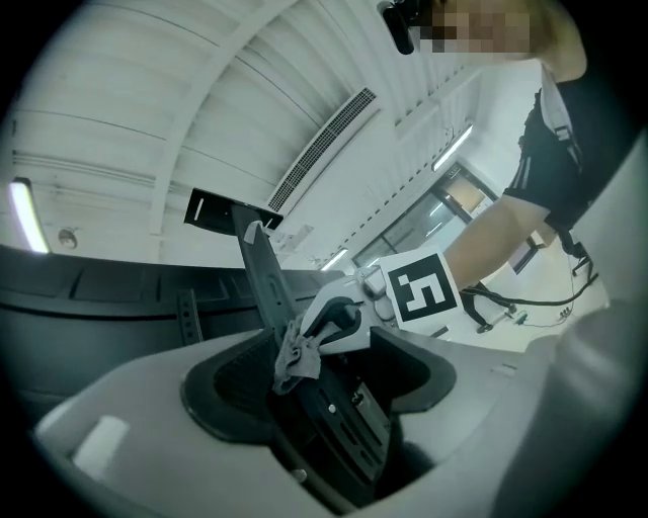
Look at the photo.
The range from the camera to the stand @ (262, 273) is 25.5 centimeters.
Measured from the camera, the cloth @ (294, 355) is 15.8 centimeters away.
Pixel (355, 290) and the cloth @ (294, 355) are 10.7 centimeters apart.
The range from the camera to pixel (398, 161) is 219.4 centimeters.
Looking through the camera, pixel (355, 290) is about 18.5 centimeters away.
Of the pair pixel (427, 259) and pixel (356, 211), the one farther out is pixel (356, 211).
